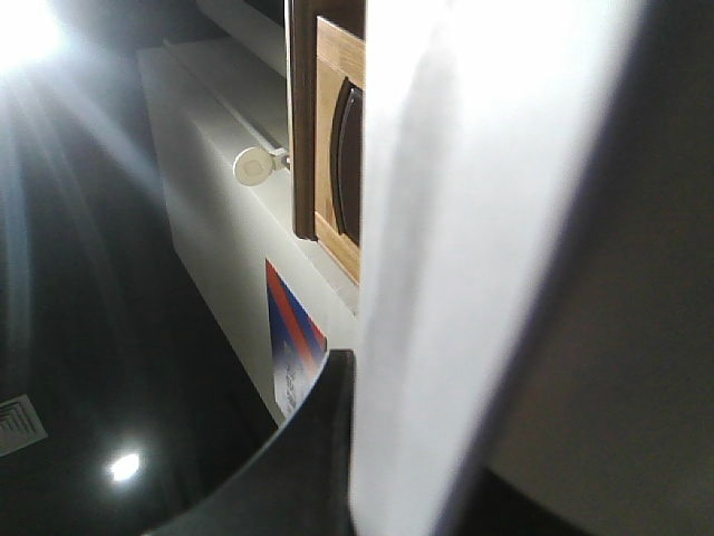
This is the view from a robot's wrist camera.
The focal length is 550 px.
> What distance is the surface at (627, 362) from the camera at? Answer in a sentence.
It's about 14.0 cm away.
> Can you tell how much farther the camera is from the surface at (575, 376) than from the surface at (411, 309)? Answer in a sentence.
The gap is 3.4 cm.
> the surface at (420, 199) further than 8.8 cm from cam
nope
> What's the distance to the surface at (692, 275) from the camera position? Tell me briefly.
About 11.4 cm.
